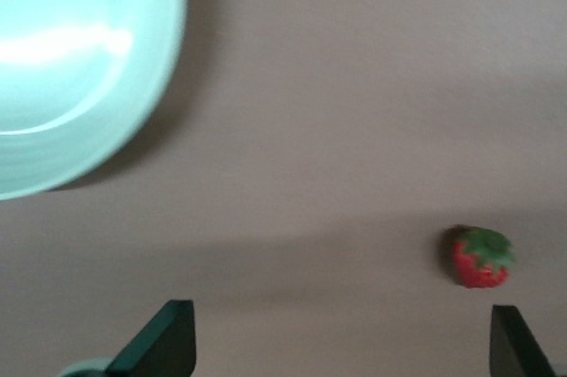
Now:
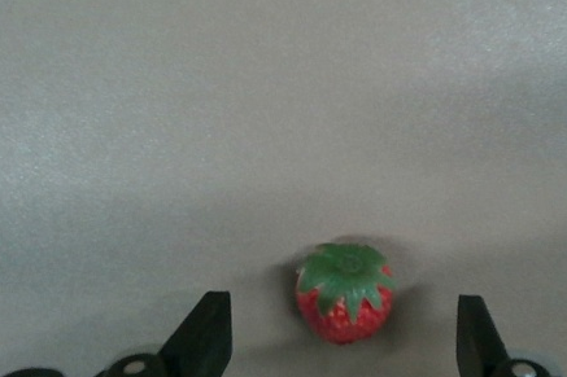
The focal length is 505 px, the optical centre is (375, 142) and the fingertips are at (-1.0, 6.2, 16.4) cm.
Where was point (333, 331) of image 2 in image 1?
[481, 281]
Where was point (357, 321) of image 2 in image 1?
[496, 277]
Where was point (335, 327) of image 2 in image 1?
[482, 278]
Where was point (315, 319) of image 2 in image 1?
[468, 272]
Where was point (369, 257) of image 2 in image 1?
[503, 240]
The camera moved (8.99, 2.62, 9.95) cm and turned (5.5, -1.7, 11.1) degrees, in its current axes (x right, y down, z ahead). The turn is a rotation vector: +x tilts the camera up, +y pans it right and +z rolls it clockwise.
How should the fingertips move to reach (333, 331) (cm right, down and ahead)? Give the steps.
Match in image 1: (481, 281)
Lens distortion: small
With the camera's turn undone = (481, 281) rotated by (-5.5, 1.7, -11.1) degrees = (531, 310)
Shift in x = 531 − 333 = 198 px
Pixels from centre = 531 − 375 = 156 px
Depth = (focal length × move right − pixels from centre × move ahead) / shift = (505 × 8.99 − 156 × 9.95) / 198 = (4539.95 − 1552.2) / 198 = 2987.75 / 198 = 15.1 cm
Right of the camera = (x − centre x) × depth / focal length = (333 − 375) × 15.1 / 505 = -1.3 cm
Down from the camera = (y − centre y) × depth / focal length = (331 − 142) × 15.1 / 505 = 5.7 cm
From the fingertips = (right, down, depth) − fingertips = (-1.3, 5.7, 15.1) − (-1.0, 6.2, 16.4) = (-0.3, -0.5, -1.3) cm
If I closed now, would that point be between the fingertips? yes
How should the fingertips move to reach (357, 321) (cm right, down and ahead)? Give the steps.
Match in image 1: (496, 277)
Lens distortion: small
With the camera's turn undone = (496, 277) rotated by (-5.5, 1.7, -11.1) degrees = (545, 303)
Shift in x = 545 − 357 = 188 px
Pixels from centre = 545 − 375 = 170 px
Depth = (focal length × move right − pixels from centre × move ahead) / shift = (505 × 8.99 − 170 × 9.95) / 188 = (4539.95 − 1691.5) / 188 = 2848.45 / 188 = 15.2 cm
Right of the camera = (x − centre x) × depth / focal length = (357 − 375) × 15.2 / 505 = -0.5 cm
Down from the camera = (y − centre y) × depth / focal length = (321 − 142) × 15.2 / 505 = 5.4 cm
From the fingertips = (right, down, depth) − fingertips = (-0.5, 5.4, 15.2) − (-1.0, 6.2, 16.4) = (0.5, -0.8, -1.2) cm
If I closed now, would that point be between the fingertips? yes
